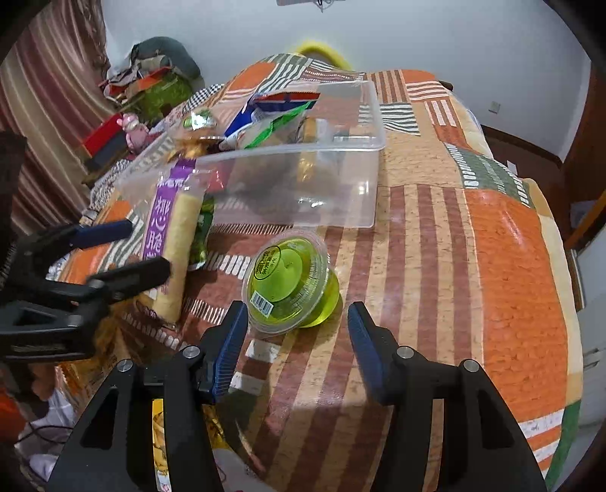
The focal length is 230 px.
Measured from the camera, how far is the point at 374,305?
13.4 centimetres

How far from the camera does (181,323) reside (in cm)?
15.0

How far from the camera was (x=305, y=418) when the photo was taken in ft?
0.31

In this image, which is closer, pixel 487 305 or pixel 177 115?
pixel 487 305

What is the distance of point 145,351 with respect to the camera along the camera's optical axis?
0.464 ft

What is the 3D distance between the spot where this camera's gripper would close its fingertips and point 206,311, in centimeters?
6.7

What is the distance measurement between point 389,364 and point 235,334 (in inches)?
2.36

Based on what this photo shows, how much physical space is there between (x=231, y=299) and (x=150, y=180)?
0.12m

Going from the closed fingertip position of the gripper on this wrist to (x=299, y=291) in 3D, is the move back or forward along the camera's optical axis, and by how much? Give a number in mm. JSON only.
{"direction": "back", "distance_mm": 19}

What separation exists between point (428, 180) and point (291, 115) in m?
0.13

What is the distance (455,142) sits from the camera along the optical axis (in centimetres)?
30.8

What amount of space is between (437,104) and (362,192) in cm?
45.7

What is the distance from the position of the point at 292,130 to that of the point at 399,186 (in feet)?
0.33

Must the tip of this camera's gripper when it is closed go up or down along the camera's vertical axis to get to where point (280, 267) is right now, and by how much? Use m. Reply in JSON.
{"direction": "up", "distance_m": 0.029}

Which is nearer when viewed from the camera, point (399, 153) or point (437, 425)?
point (437, 425)

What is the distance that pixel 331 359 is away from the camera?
116 millimetres

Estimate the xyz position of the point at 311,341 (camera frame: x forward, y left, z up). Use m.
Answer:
(0.126, -0.009, -0.051)

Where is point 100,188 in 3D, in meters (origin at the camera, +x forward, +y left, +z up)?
(0.663, 0.778, 0.253)

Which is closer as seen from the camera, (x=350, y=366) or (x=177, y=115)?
(x=350, y=366)

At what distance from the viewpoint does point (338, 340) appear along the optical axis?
123 mm

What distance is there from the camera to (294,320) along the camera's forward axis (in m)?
0.11

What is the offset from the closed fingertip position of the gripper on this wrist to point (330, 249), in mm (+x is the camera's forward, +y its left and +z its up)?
(34, -23, 38)

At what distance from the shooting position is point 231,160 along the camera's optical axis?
5.41 inches

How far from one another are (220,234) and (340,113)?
18.7 cm

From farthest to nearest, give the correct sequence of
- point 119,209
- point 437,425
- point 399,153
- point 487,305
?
point 119,209 → point 399,153 → point 487,305 → point 437,425

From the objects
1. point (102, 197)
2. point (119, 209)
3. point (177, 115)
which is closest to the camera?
point (119, 209)

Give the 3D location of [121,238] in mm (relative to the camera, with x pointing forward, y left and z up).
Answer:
(157, 147, 11)
